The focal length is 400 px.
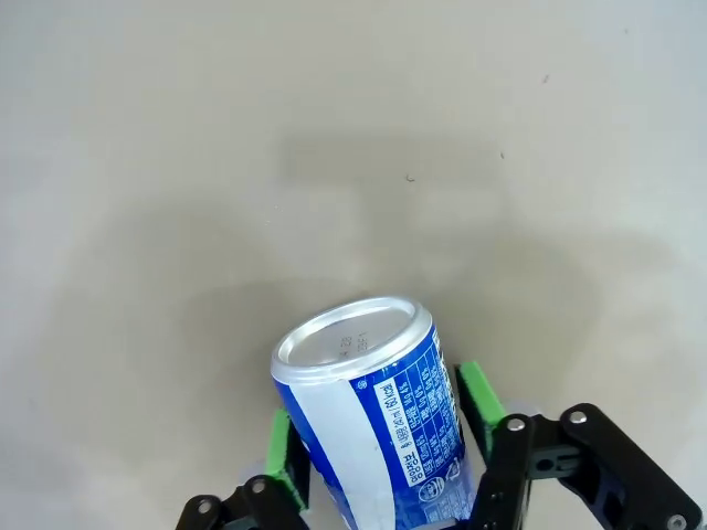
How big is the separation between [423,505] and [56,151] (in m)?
0.18

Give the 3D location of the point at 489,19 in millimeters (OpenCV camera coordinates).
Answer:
(51, -95, 123)

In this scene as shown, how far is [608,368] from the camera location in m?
0.16

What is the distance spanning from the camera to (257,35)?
0.12 meters

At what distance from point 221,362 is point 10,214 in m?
0.12

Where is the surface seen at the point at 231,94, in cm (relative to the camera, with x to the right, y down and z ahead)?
(-4.2, -6.1, 12.4)

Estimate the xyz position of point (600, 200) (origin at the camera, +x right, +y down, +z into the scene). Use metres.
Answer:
(0.103, -0.030, 0.143)

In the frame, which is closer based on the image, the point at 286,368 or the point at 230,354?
the point at 286,368

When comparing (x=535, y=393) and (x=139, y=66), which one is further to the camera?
(x=535, y=393)

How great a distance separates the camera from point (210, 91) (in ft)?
0.41

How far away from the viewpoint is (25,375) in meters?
0.14

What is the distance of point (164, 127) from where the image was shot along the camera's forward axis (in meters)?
0.12

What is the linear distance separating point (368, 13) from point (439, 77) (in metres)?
0.03

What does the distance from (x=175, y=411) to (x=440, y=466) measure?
11.0 cm

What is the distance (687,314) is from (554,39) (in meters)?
0.16

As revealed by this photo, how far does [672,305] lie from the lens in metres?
0.16

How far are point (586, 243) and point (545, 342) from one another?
46 mm

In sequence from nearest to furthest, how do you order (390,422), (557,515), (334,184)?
(390,422) → (334,184) → (557,515)

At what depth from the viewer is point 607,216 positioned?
5.72 inches

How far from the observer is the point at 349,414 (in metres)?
0.10

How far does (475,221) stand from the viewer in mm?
141

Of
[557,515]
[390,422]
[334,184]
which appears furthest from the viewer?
[557,515]

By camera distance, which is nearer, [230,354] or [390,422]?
[390,422]
